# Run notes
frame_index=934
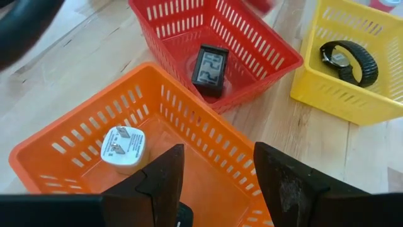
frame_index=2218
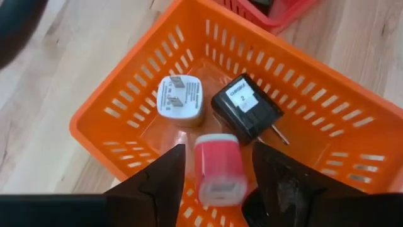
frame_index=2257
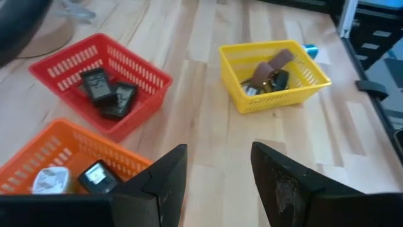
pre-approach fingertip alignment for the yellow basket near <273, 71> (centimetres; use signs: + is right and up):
[+11.1, +0.6]
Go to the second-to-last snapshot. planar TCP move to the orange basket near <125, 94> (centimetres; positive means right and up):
[-6.1, +2.2]
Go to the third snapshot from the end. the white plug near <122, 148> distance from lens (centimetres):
15.3
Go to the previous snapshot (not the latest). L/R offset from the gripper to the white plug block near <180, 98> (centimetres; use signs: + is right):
-2.6
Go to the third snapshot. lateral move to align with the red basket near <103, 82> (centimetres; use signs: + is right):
-15.8
